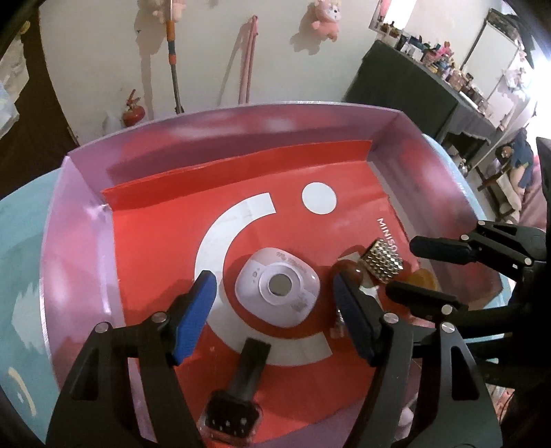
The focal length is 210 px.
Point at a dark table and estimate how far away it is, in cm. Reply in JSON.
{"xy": [413, 83], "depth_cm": 76.5}
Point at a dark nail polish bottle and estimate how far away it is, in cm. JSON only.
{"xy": [238, 396], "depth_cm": 9.0}
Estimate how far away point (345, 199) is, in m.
0.190
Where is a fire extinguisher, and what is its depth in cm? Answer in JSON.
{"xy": [133, 112], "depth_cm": 79.2}
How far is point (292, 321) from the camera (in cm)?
11.9
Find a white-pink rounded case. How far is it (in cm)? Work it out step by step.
Location: (277, 286)
Edges: (242, 267), (312, 307)
Size in the image = sqrt((312 - 242)^2 + (307 - 267)^2) = 81 px
Actual size ≈ 5.0 cm
Depth = focal length * actual size / size in the image = 210 * 5.0 / 81 = 13.0 cm
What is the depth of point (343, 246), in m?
0.170
